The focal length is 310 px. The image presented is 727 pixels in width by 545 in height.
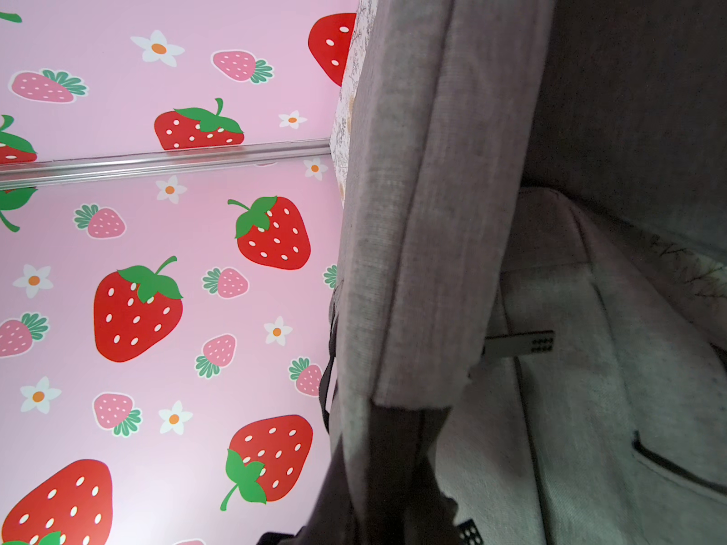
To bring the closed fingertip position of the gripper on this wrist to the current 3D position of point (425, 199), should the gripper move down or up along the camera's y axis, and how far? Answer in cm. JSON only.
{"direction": "up", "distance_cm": 6.3}

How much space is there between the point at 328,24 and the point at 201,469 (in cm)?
83.4

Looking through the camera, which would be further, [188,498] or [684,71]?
[188,498]

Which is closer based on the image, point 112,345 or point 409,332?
point 409,332

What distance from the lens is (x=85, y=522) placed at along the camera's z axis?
622 millimetres

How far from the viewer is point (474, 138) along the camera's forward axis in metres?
0.058

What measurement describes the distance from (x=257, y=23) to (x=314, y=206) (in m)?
0.390

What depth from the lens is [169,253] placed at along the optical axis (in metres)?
0.715

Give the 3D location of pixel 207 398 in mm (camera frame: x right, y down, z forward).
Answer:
(-341, 258, 694)

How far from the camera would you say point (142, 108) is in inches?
22.69

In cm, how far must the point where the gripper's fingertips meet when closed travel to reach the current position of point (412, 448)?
3.6

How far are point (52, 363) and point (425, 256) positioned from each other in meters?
0.876

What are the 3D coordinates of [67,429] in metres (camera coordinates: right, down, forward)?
(-0.579, 0.288, 0.634)

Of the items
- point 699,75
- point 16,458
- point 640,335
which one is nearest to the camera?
point 699,75

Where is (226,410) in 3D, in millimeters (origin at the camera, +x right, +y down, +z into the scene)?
(-301, 286, 699)

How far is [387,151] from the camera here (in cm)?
6.2

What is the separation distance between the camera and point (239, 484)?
26.99 inches

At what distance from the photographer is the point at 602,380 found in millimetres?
126

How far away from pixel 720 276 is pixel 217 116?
0.744m

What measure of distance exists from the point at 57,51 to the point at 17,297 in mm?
467

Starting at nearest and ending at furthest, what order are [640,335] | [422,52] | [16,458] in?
[422,52] → [640,335] → [16,458]

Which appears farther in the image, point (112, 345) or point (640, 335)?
point (112, 345)

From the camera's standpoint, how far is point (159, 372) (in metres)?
0.680

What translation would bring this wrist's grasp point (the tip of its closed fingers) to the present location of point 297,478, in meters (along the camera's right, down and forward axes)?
(-0.153, 0.390, 0.617)

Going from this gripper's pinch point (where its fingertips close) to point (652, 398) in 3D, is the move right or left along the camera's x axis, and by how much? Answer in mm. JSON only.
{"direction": "right", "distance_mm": 105}

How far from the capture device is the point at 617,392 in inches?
4.82

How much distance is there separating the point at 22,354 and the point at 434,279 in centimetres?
90.1
